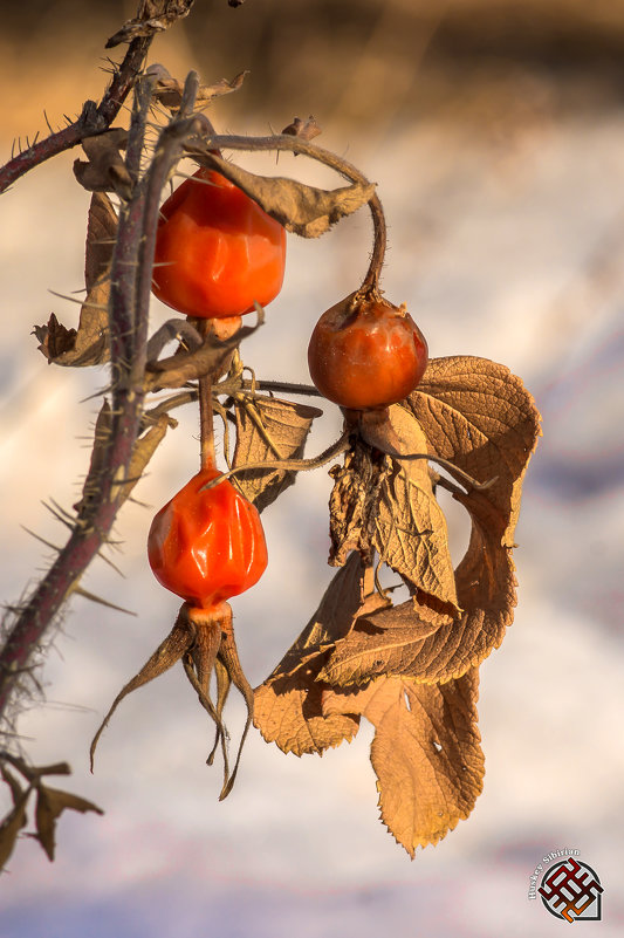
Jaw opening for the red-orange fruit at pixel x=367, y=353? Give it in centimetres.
1.5

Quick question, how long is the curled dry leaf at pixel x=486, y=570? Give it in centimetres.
4.5

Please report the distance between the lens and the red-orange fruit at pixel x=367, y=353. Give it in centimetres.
19.0

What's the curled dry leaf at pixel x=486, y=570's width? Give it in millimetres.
25

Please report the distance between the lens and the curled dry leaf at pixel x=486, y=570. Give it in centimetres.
21.2

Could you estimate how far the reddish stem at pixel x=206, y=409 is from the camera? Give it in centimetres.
19.3

